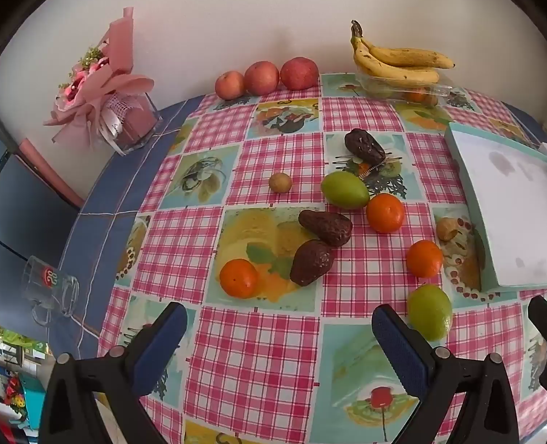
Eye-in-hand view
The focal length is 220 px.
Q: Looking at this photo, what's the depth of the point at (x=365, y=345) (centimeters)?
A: 15.6
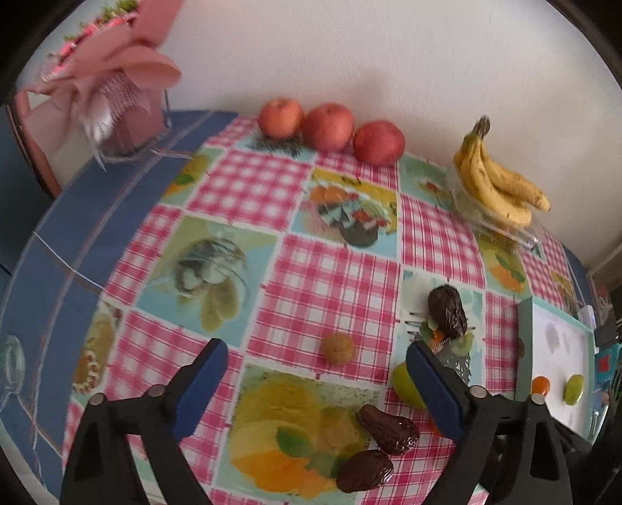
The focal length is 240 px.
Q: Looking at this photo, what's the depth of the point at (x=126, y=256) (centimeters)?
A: 19.8
